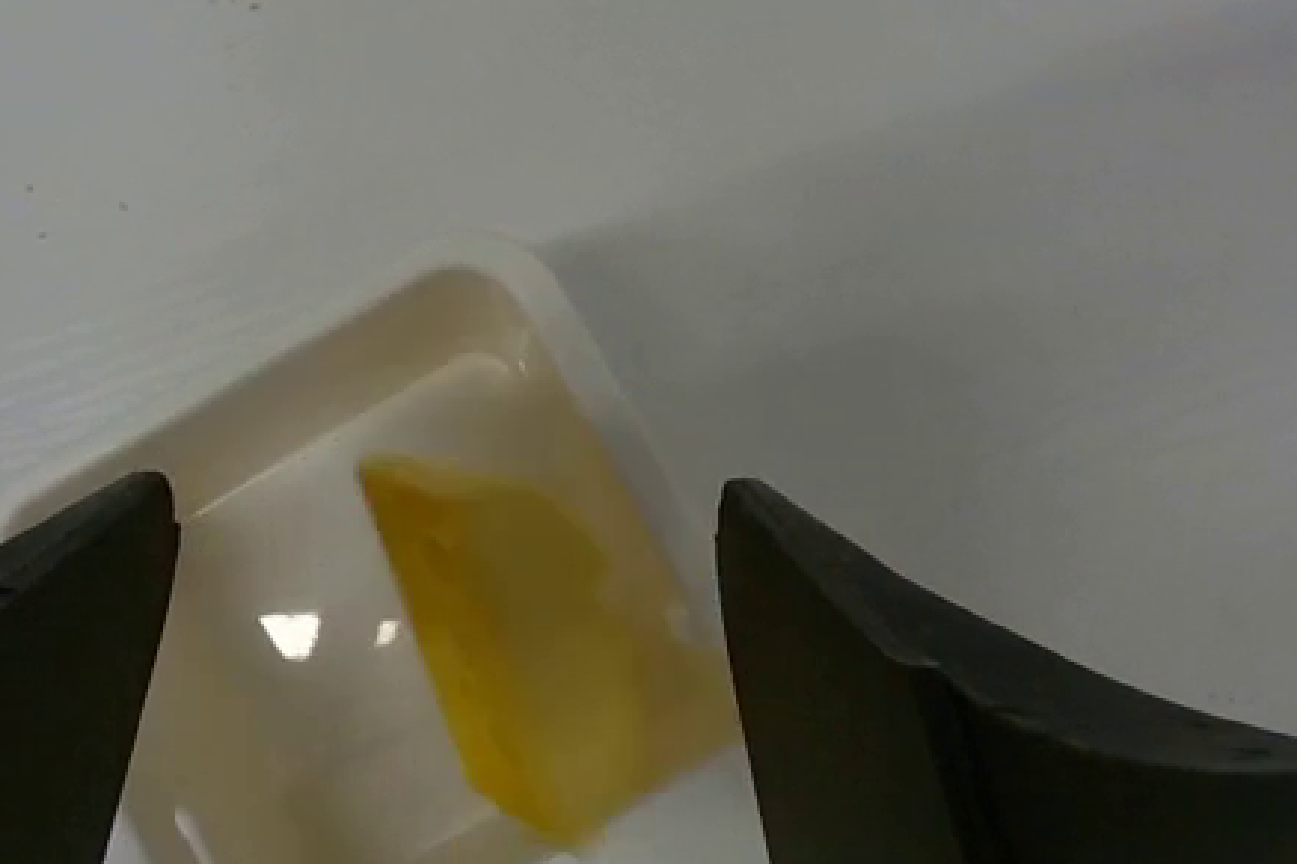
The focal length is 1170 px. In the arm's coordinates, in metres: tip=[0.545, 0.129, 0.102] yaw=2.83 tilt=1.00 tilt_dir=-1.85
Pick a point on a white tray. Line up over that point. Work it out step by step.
White tray: pixel (313, 823)
Going straight down, the gripper lands at: (463, 506)
Offset right in the image ≈ -0.031 m
Offset up in the image ≈ -0.059 m
Image right, in the arm's axes = (cos(yaw), sin(yaw)) = (cos(2.83), sin(2.83)) = (-0.952, 0.307)
Image up, in the arm's axes = (-sin(yaw), cos(yaw)) = (-0.307, -0.952)
Move = offset right · image right + offset up · image up = -0.031 · (-0.952, 0.307) + (-0.059) · (-0.307, -0.952) = (0.048, 0.047) m
New position = tip + move = (0.545, 0.129) + (0.048, 0.047) = (0.593, 0.176) m
Length of the move = √(0.048² + 0.047²) = 0.067 m
Lined up before moving (within 0.02 m)? 0.067 ≥ 0.02, so no
